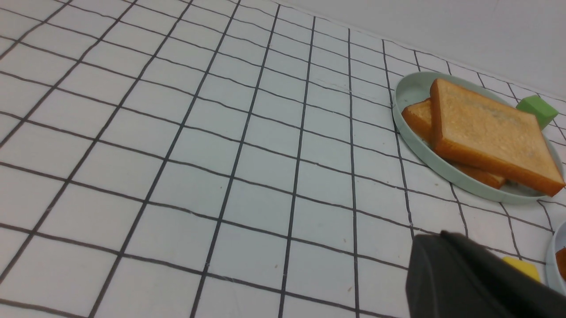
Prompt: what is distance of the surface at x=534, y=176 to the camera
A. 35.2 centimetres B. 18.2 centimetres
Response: A

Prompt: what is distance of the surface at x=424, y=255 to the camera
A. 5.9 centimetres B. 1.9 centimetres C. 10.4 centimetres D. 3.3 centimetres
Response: C

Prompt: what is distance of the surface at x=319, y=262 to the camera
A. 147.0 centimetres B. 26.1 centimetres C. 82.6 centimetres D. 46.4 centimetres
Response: B

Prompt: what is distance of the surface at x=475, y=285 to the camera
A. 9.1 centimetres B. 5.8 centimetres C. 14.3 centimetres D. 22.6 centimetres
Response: A

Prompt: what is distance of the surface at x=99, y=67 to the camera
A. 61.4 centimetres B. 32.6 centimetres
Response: B

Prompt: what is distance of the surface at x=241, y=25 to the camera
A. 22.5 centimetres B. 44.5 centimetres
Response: B

